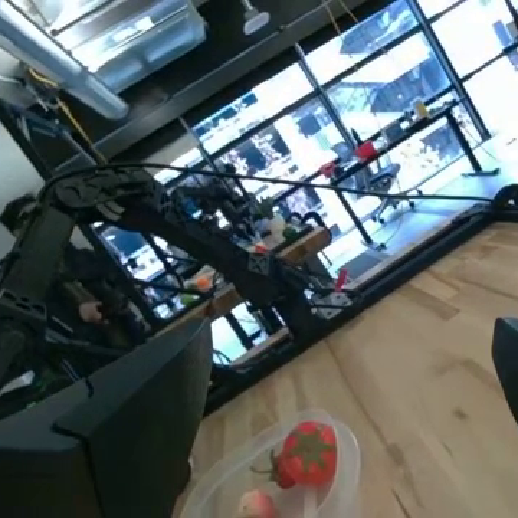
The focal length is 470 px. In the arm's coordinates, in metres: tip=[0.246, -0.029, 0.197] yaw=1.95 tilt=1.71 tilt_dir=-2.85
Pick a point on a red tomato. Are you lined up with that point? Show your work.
Red tomato: pixel (305, 459)
Spot straight below the gripper: below the image
Offset right in the image ≈ -0.131 m
Offset up in the image ≈ 0.260 m
Image right, in the arm's axes = (cos(yaw), sin(yaw)) = (cos(1.95), sin(1.95)) = (-0.370, 0.929)
Image up, in the arm's axes = (-sin(yaw), cos(yaw)) = (-0.929, -0.370)
Move = offset right × image right + offset up × image up = -0.131 × (-0.370, 0.929) + 0.260 × (-0.929, -0.370) = (-0.193, -0.218) m
New position = tip + move = (0.246, -0.029) + (-0.193, -0.218) = (0.053, -0.247) m
Length of the move = √((-0.193)² + (-0.218)²) = 0.291 m
Lined up (within 0.02 m)? 0.291 ≥ 0.02, so no
